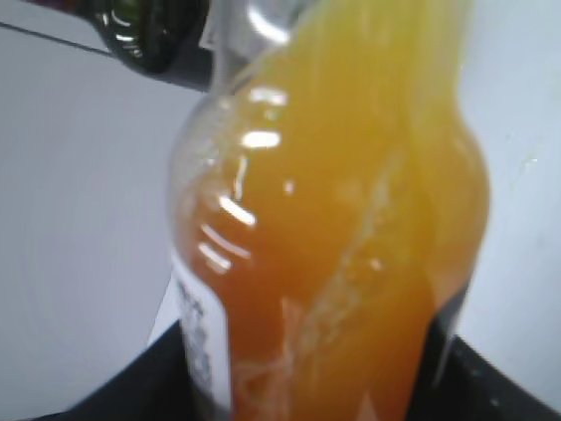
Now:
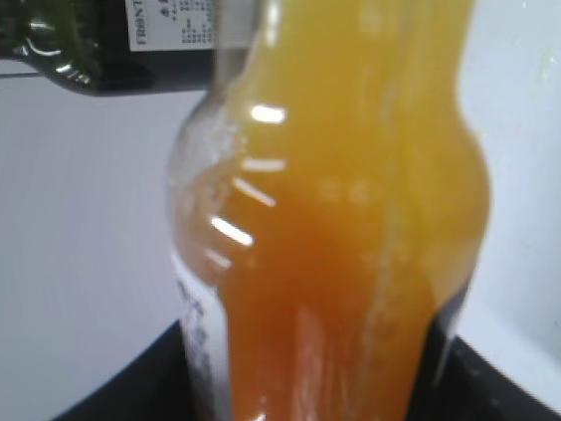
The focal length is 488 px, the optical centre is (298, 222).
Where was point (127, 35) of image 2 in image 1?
[202, 31]
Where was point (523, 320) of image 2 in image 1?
hidden
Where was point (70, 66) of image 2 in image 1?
[131, 39]
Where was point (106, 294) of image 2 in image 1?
[41, 269]
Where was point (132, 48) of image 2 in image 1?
[200, 44]
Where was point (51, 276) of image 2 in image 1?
out of view
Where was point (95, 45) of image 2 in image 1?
[164, 31]
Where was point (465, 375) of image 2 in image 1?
on the gripper
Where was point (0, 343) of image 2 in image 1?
out of view
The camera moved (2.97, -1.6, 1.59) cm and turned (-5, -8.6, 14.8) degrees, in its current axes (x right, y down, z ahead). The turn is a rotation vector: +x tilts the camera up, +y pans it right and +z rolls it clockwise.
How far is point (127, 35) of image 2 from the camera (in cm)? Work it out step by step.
Same point in image 1: (202, 31)
Lens distortion: small
With the camera's turn undone = (202, 31) rotated by (5, 8.6, -14.8) degrees = (222, 8)
Shift in x = 222 - 127 = 95 px
Pixels from centre = 222 - 298 = -76 px
Depth = (focal length × move right - pixels from centre × move ahead) / shift = (488 × 2.97 - (-76) × 1.59) / 95 = (1449.36 - (-120.84)) / 95 = 1570.2 / 95 = 16.5 cm
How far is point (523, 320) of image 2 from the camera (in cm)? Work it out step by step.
Same point in image 1: hidden, so can't triangulate
Estimated depth ≈ 21.1 cm
